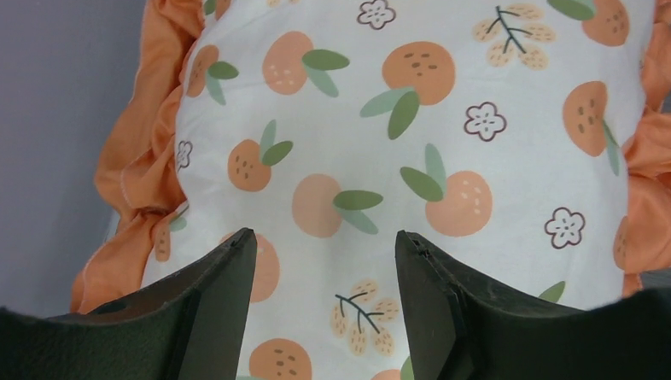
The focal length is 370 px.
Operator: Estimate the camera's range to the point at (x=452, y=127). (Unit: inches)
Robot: 8.4 in
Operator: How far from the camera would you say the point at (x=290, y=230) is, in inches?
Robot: 8.7 in
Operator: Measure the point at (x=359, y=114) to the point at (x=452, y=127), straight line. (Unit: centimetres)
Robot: 5.5 cm
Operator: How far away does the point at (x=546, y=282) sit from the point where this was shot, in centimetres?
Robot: 19.4 cm
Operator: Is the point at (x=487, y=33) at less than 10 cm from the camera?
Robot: no
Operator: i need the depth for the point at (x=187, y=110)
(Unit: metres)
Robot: 0.248 m
